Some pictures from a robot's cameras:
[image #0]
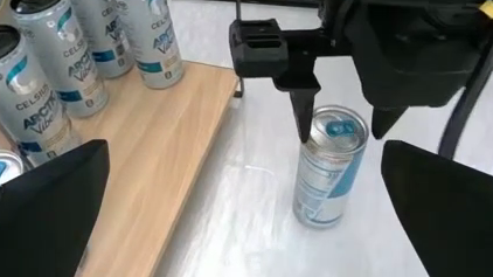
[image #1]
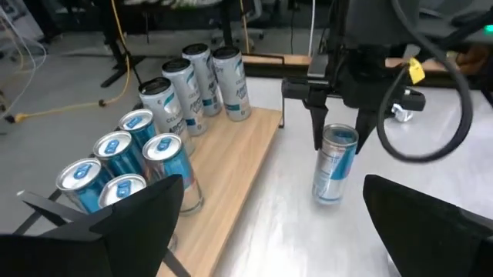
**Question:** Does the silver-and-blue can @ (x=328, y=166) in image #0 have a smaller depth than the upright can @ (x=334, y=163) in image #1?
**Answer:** yes

